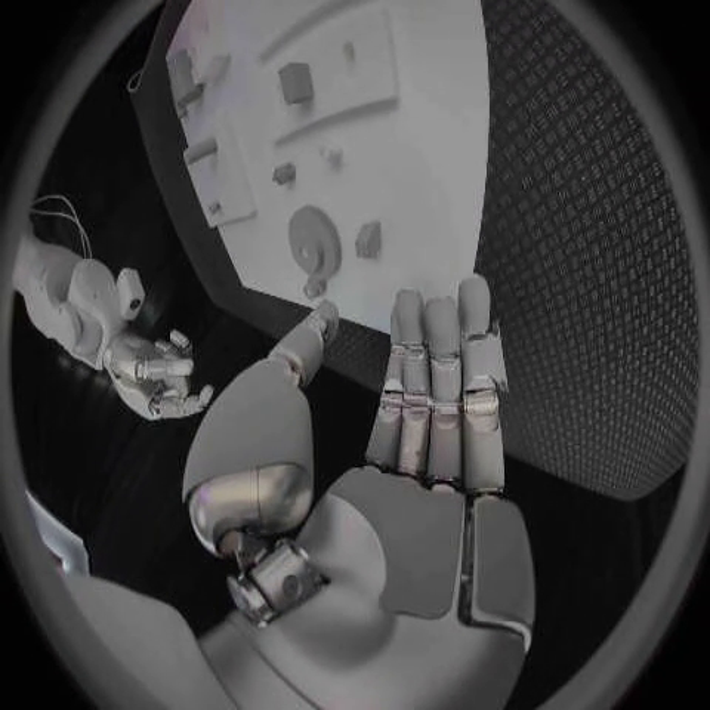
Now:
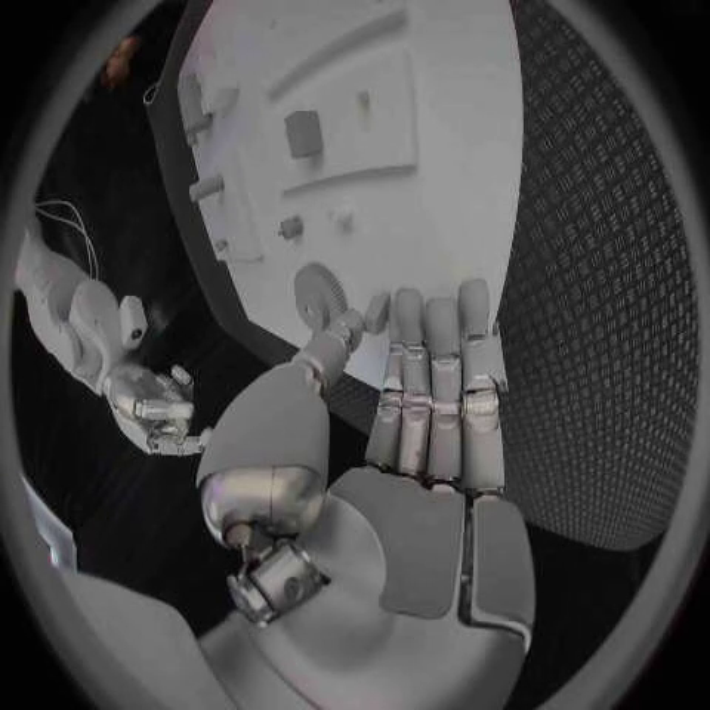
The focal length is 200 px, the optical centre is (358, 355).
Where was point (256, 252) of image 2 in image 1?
[249, 207]
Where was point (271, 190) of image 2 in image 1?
[263, 142]
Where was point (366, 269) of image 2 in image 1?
[357, 203]
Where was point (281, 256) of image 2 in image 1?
[275, 206]
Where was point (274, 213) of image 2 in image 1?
[267, 164]
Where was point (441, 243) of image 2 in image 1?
[425, 167]
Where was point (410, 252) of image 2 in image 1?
[397, 179]
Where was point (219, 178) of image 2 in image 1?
[212, 140]
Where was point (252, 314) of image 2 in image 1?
[246, 278]
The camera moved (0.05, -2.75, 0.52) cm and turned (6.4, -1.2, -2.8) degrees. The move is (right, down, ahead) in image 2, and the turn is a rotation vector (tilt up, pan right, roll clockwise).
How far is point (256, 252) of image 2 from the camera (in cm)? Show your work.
Same point in image 1: (249, 207)
Lens distortion: too large to triangulate
Estimated depth ≈ 19.4 cm
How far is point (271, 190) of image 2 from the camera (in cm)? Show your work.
Same point in image 1: (263, 142)
Lens distortion: too large to triangulate
Estimated depth ≈ 14.3 cm
